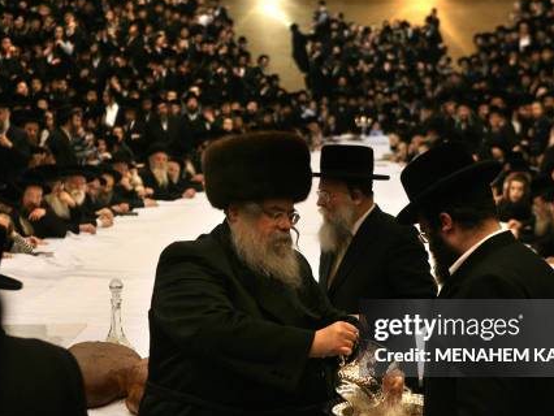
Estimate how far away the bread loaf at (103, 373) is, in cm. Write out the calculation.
Opposite edges: (76, 362), (147, 362)
Actual size ~ 29.4 cm
Size in the image = 147 - 76 = 71 px
Focal length ~ 1000 px
Distance = focal length * actual size / size in the image = 1000 * 29.4 / 71 = 414.1 cm
